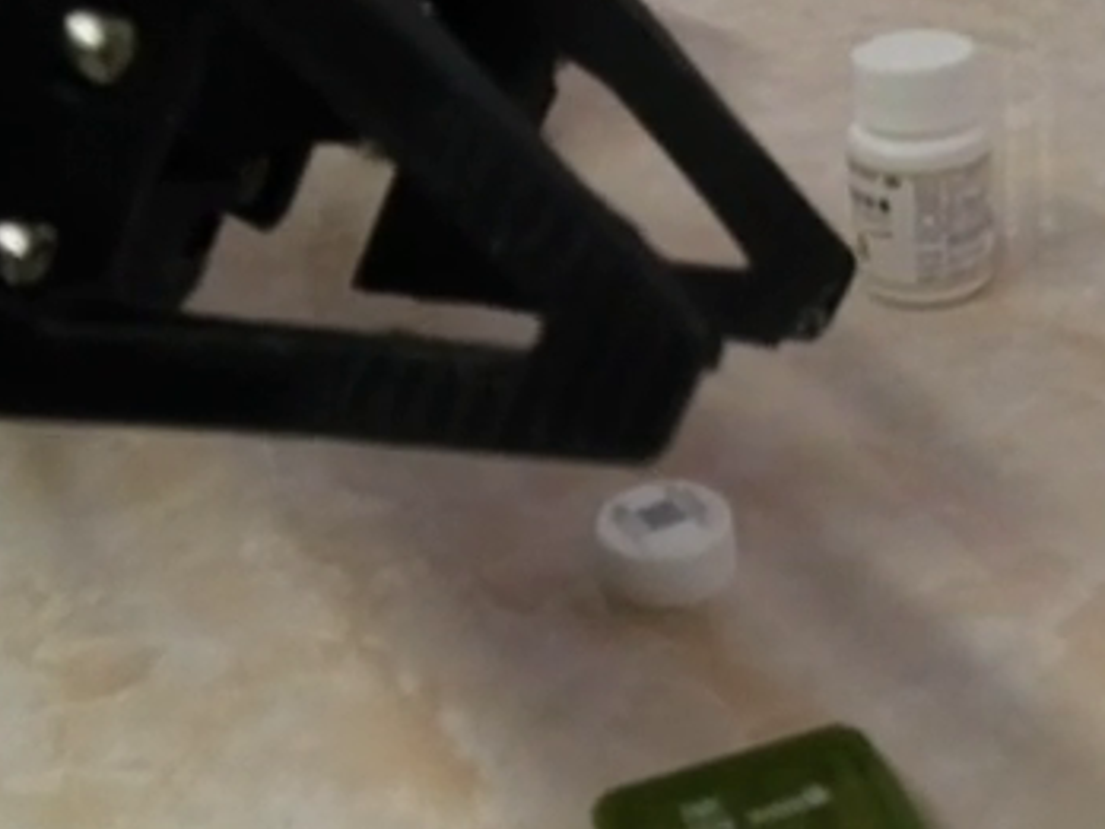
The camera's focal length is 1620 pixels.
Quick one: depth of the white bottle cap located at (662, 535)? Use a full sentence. In camera coordinates, the white bottle cap located at (662, 535) has a depth of 29 cm.
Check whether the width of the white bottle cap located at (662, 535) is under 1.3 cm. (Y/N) N
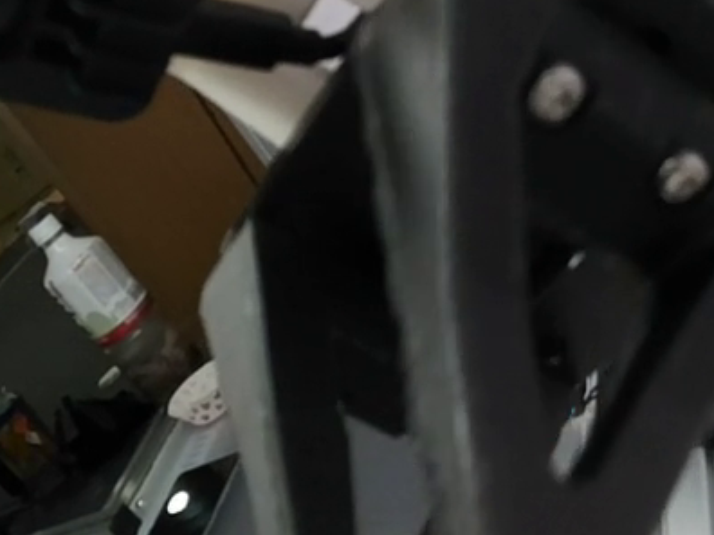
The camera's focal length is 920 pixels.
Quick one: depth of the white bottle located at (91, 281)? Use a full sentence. In camera coordinates, the white bottle located at (91, 281) has a depth of 84 cm.
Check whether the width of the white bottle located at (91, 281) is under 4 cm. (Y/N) N
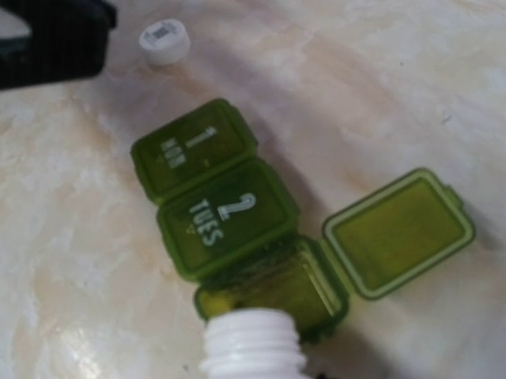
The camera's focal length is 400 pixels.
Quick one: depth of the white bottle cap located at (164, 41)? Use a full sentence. In camera coordinates, the white bottle cap located at (164, 41) has a depth of 20 cm.
